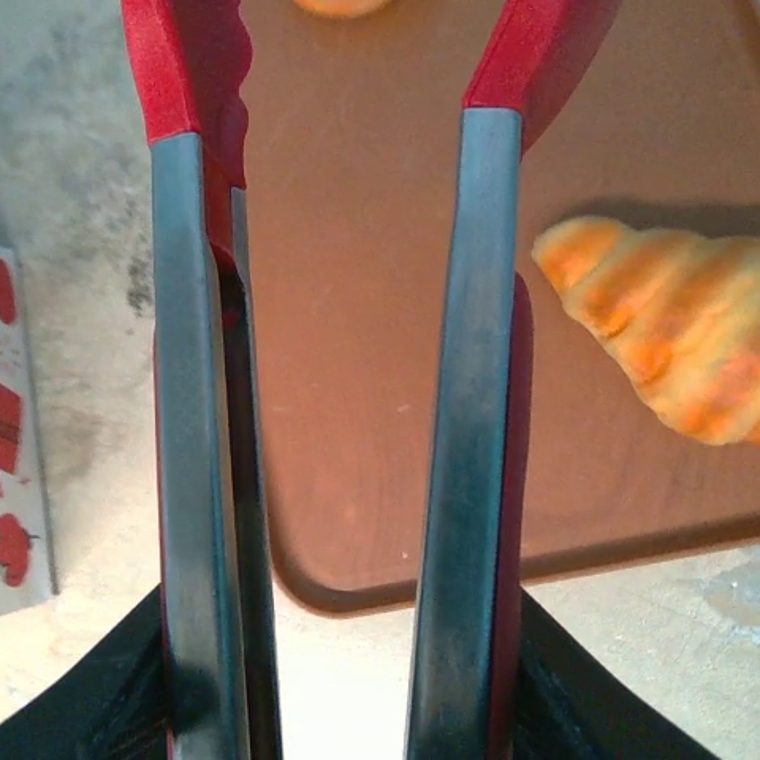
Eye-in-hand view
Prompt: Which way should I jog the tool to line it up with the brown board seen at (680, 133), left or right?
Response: right

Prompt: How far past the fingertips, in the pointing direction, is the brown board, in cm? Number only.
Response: 22.0

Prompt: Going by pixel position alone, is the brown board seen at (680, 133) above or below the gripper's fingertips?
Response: above

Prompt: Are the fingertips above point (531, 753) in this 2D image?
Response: yes

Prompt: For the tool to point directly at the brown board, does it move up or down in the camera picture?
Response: up

